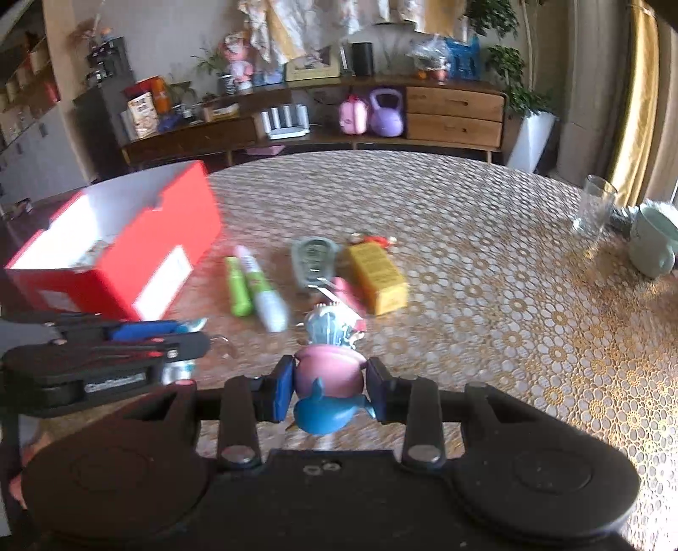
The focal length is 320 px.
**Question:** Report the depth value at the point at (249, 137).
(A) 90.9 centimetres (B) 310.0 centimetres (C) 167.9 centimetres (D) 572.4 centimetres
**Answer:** C

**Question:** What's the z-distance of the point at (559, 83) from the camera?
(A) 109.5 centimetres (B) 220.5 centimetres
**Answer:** A

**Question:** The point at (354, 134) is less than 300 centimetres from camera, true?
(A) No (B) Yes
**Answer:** B

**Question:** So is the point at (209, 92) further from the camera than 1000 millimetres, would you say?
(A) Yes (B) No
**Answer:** A

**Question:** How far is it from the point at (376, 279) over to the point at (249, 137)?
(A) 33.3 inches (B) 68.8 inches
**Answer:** B

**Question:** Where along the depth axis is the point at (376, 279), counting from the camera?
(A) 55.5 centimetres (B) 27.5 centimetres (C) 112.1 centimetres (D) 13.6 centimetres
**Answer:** B

